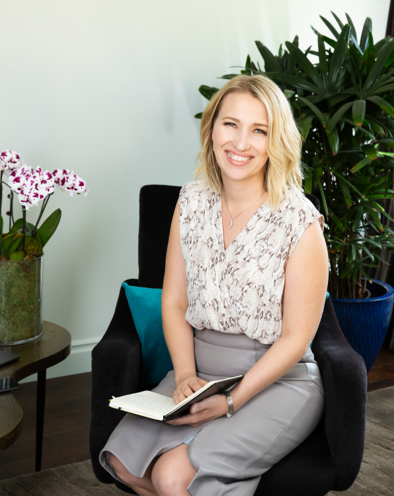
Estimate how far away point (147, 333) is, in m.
1.57
